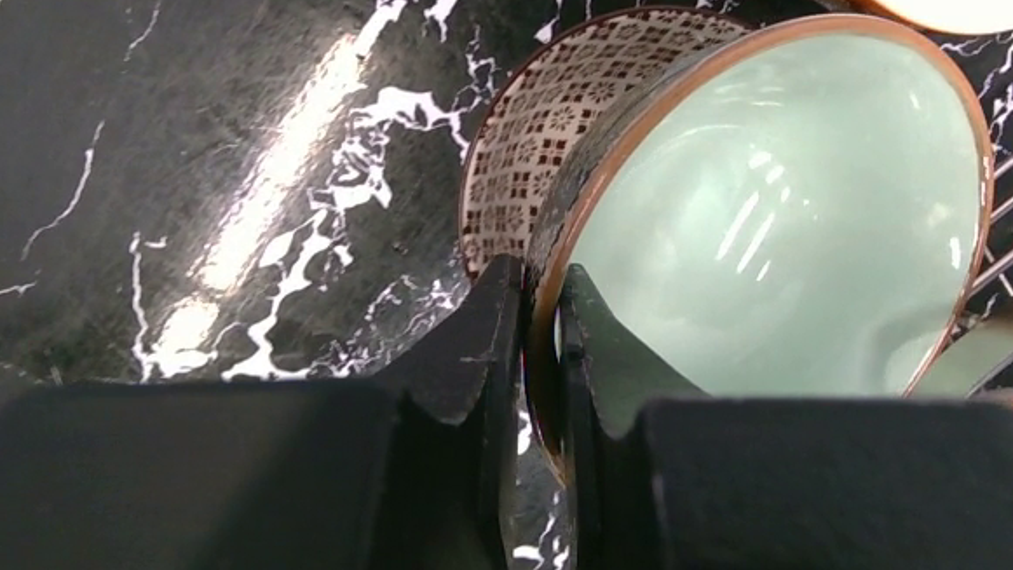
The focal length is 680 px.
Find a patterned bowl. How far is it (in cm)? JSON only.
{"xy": [595, 61], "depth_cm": 18.4}
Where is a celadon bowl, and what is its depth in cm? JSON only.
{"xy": [773, 210], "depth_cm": 18.4}
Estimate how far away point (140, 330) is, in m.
0.24
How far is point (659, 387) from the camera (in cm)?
8.2
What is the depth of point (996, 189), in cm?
27.4
